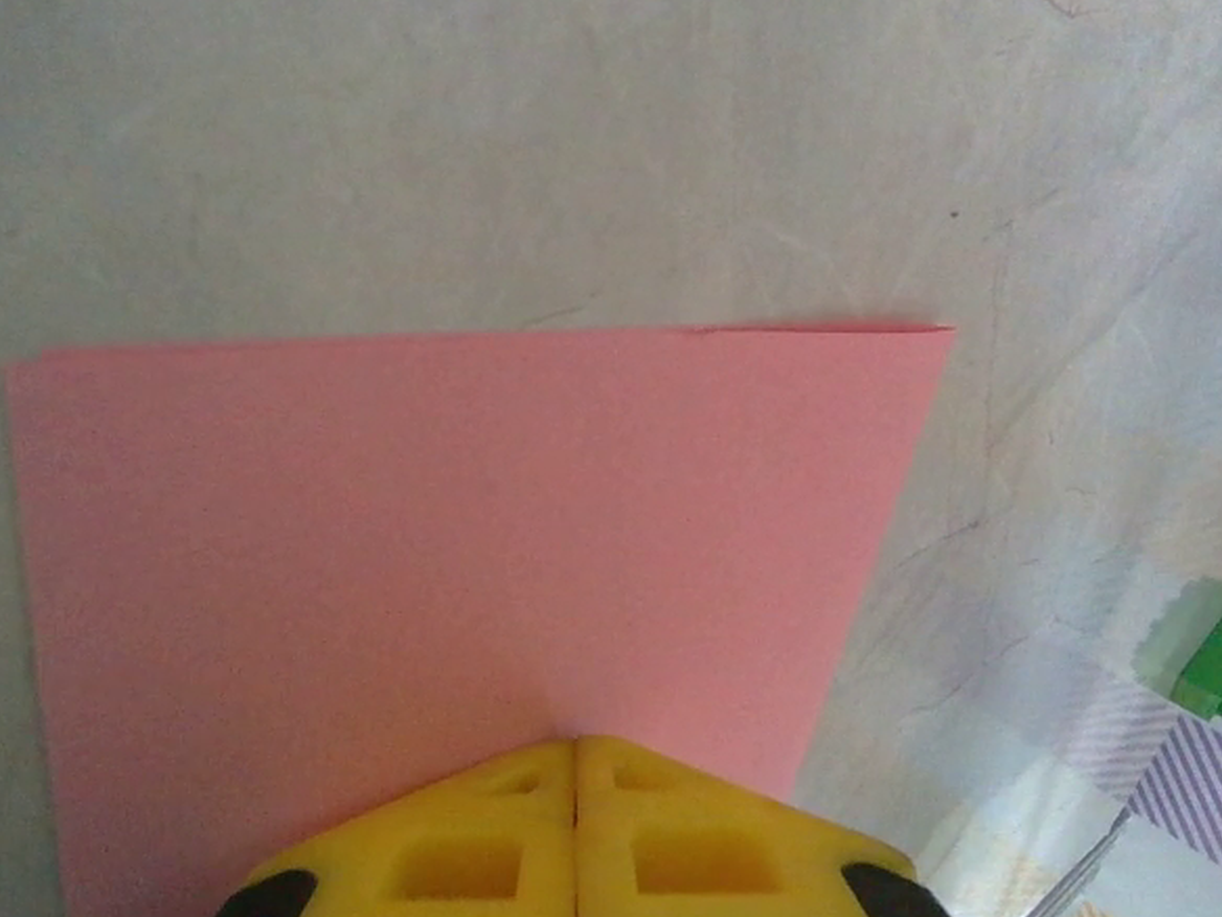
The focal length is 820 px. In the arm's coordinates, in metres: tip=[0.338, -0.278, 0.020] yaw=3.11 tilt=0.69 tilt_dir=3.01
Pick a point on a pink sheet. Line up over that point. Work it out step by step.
Pink sheet: pixel (337, 572)
Where the gripper would land: (563, 771)
Error right in the picture: about -0.022 m
Error up in the picture: about 0.039 m
Picture right, in the arm's axes = (cos(yaw), sin(yaw)) = (cos(3.11), sin(3.11)) = (-1.000, 0.032)
Picture up, in the arm's axes = (-sin(yaw), cos(yaw)) = (-0.032, -1.000)
Move = error right * picture right + error up * picture up = -0.022 * (-1.000, 0.032) + 0.039 * (-0.032, -1.000) = (0.021, -0.040) m
Target = tip + move = (0.338, -0.278) + (0.021, -0.040) = (0.359, -0.318) m
Length of the move = sqrt(0.021^2 + (-0.040)^2) = 0.045 m
Already lined up (within 0.02 m)? 0.045 >= 0.02, so no
